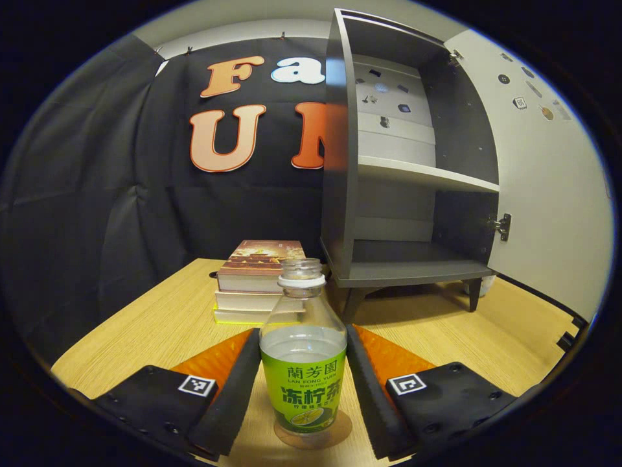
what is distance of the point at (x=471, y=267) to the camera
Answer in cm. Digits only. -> 34.0
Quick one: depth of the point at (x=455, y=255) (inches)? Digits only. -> 16.9
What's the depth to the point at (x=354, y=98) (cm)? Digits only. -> 27.3
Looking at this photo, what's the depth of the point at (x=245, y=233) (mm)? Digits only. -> 775
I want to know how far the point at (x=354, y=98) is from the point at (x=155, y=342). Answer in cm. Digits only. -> 59.0
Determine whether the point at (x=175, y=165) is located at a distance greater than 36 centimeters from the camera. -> yes
